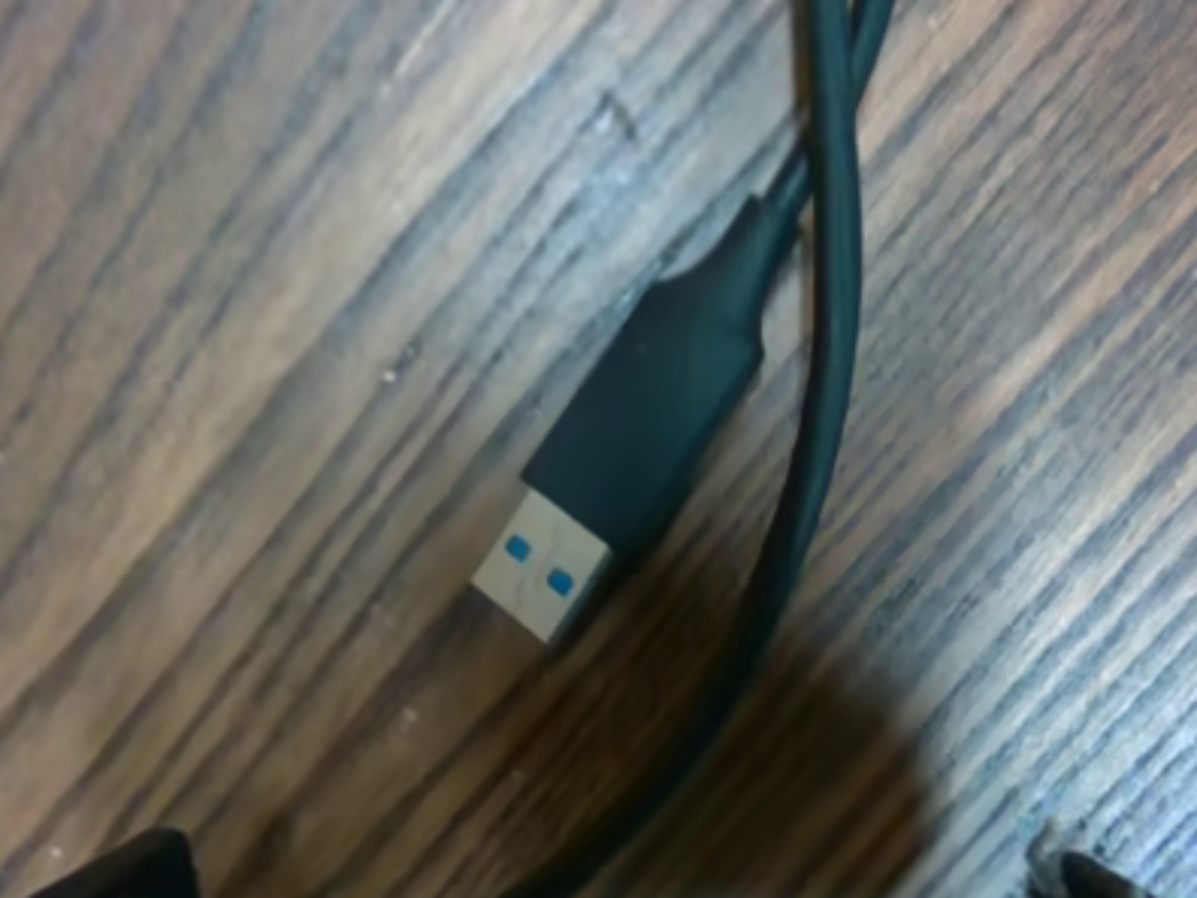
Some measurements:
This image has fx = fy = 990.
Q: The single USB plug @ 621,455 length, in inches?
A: 2.0 inches
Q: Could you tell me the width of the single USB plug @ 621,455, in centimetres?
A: 1.5 centimetres
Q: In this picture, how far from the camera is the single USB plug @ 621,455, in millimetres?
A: 107 millimetres
